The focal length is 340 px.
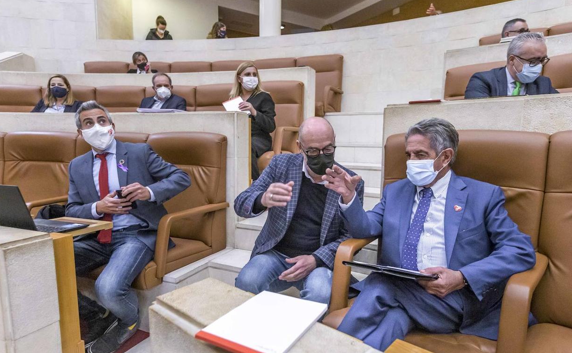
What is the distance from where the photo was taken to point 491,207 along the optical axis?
1175 mm

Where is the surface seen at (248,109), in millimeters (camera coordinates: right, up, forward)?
(-272, 479, 2441)

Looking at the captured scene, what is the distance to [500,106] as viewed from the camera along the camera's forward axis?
4.65ft

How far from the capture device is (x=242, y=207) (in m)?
1.51

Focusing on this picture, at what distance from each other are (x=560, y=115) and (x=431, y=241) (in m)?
0.71

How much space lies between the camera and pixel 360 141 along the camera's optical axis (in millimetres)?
3572

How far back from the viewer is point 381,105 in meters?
4.69

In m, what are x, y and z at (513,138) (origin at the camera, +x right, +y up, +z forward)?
(0.81, 0.14, 1.21)

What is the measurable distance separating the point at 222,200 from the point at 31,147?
1.45 metres

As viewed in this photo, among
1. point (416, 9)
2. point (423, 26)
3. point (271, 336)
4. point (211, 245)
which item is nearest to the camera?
point (271, 336)

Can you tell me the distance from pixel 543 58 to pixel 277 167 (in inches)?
65.7

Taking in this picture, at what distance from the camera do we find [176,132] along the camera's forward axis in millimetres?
2042

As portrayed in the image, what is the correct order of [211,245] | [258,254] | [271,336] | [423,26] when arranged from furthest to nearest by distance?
[423,26]
[211,245]
[258,254]
[271,336]

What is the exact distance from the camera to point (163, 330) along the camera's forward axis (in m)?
0.75

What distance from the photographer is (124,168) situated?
180 cm

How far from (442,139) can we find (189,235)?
1.48m

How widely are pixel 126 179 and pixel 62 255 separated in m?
0.65

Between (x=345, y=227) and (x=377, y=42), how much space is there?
384cm

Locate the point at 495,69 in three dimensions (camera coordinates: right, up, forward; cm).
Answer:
(131, 67, 213)

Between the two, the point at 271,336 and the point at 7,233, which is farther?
the point at 7,233

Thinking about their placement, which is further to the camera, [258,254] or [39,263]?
[258,254]

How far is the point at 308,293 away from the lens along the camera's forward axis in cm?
135

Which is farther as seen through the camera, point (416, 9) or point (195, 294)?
point (416, 9)
